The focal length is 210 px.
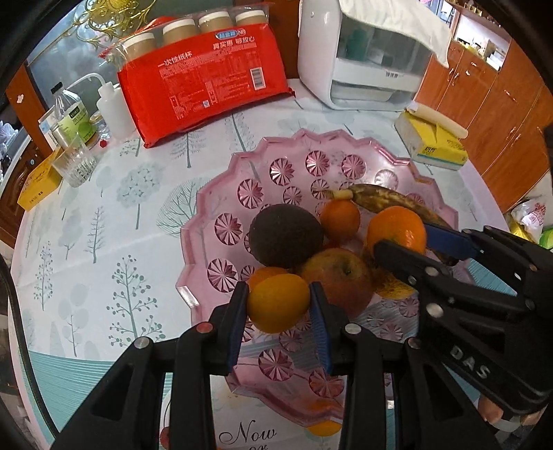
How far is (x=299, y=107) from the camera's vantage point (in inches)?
13.89

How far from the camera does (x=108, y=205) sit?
0.25 meters

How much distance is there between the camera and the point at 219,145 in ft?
0.99

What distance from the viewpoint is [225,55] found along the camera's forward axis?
243 millimetres

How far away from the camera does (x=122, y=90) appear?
20.8 cm

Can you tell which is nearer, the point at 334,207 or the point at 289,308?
the point at 289,308

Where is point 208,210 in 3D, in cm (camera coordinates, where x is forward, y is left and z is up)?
(17.5, 5.7, 2.0)

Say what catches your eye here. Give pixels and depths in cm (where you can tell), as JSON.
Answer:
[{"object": "small tangerine", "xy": [340, 217], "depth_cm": 19.8}, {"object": "browned banana", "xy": [390, 200], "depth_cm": 19.1}, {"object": "dark avocado", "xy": [284, 235], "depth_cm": 16.6}, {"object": "yellow-orange citrus", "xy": [278, 302], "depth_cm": 10.0}, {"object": "white appliance", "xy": [363, 58]}, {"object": "yellow tissue box", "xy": [431, 142], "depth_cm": 26.1}]

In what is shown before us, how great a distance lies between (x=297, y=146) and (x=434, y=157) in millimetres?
272

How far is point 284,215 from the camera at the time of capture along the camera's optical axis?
0.557 ft

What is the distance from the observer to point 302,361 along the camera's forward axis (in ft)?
0.49

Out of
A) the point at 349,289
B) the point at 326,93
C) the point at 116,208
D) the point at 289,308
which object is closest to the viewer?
the point at 289,308

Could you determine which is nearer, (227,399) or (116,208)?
(227,399)

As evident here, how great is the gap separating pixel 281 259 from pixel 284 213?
0.122 ft

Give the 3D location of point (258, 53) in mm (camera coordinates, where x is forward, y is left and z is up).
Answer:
(264, 29, 309)

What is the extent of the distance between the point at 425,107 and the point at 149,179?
18.36 inches

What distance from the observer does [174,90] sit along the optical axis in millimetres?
243

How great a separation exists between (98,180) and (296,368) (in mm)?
418
